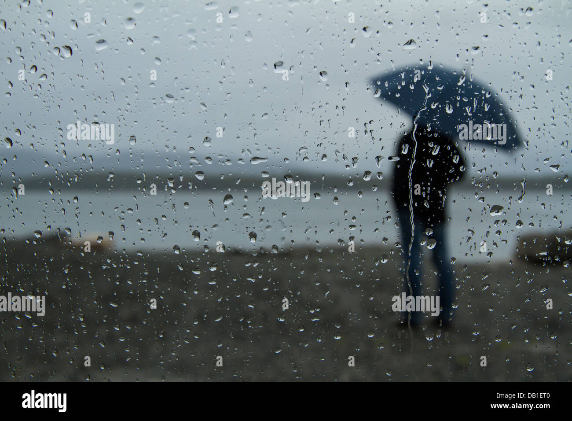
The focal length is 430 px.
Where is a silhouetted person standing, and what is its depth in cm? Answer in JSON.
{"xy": [427, 209], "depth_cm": 334.4}
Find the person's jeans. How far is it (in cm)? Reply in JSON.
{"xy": [416, 264], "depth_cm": 336.5}
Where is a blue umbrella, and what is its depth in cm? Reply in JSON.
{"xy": [449, 104], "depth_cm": 332.7}
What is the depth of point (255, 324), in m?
3.423
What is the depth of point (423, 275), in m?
3.365
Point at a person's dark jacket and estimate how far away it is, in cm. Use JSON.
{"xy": [427, 175], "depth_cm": 333.7}
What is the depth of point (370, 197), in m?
3.287
